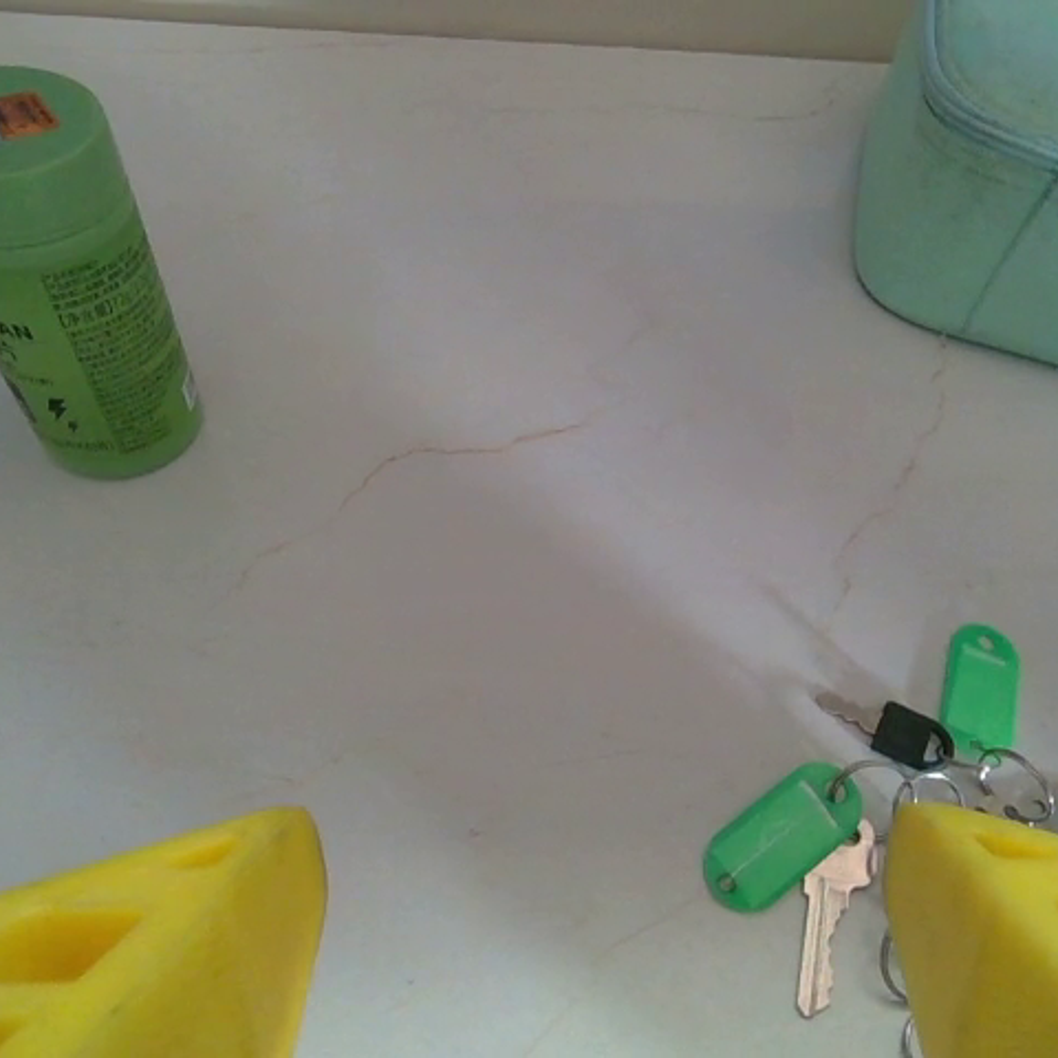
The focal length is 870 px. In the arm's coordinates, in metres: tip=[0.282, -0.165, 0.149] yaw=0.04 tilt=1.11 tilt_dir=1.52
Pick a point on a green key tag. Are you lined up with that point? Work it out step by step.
Green key tag: at (761, 854)
Spot straight below the gripper: (512, 1027)
Gap right in the image ≈ 0.062 m
Gap up in the image ≈ 0.040 m
Image right, in the arm's axes = (cos(yaw), sin(yaw)) = (cos(0.04), sin(0.04)) = (0.999, 0.040)
Image up, in the arm's axes = (-sin(yaw), cos(yaw)) = (-0.040, 0.999)
Move = gap right × image right + gap up × image up = 0.062 × (0.999, 0.040) + 0.040 × (-0.040, 0.999) = (0.060, 0.042) m
Target = tip + move = (0.282, -0.165) + (0.060, 0.042) = (0.342, -0.123) m
Distance to move = √(0.060² + 0.042²) = 0.073 m
Lined up (within 0.02 m)? 0.073 ≥ 0.02, so no
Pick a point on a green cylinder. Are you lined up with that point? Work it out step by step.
Green cylinder: at (3, 166)
Spot straight below the gripper: (512, 1027)
Gap right in the image ≈ -0.131 m
Gap up in the image ≈ 0.154 m
Image right, in the arm's axes = (cos(yaw), sin(yaw)) = (cos(0.04), sin(0.04)) = (0.999, 0.040)
Image up, in the arm's axes = (-sin(yaw), cos(yaw)) = (-0.040, 0.999)
Move = gap right × image right + gap up × image up = -0.131 × (0.999, 0.040) + 0.154 × (-0.040, 0.999) = (-0.137, 0.149) m
Target = tip + move = (0.282, -0.165) + (-0.137, 0.149) = (0.145, -0.016) m
Distance to move = √((-0.137)² + 0.149²) = 0.202 m
Lined up (within 0.02 m)? 0.202 ≥ 0.02, so no
